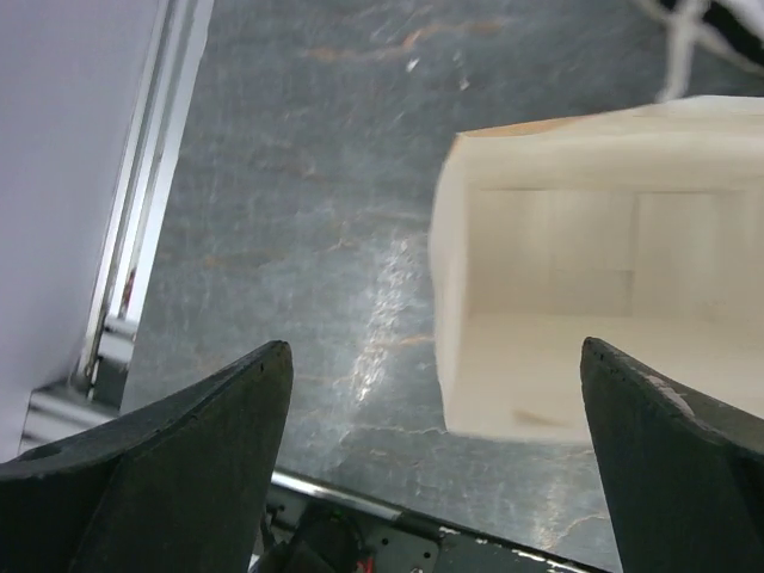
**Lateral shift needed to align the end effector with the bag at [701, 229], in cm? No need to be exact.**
Estimate: 21 cm right.

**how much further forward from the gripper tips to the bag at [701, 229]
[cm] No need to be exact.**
Something like 21 cm.

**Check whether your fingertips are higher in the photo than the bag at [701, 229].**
No.

